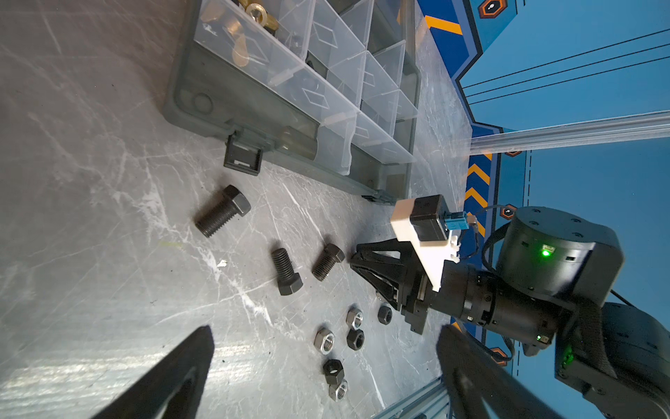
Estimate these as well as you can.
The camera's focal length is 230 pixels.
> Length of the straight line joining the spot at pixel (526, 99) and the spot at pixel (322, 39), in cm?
About 65.9cm.
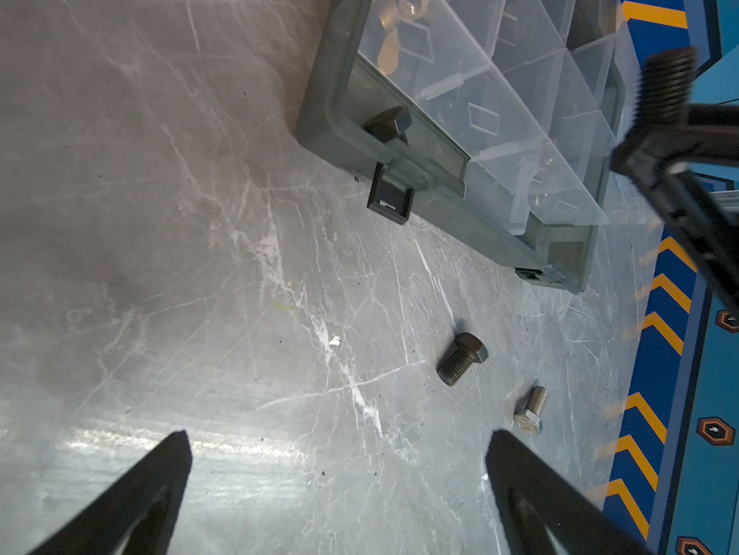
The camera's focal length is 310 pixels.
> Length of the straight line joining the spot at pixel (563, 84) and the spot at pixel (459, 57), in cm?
About 13.4cm.
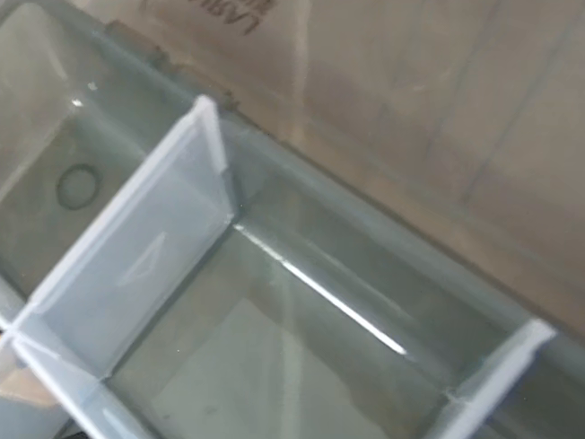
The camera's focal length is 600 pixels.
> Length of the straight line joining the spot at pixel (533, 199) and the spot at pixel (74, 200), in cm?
About 12.9cm.
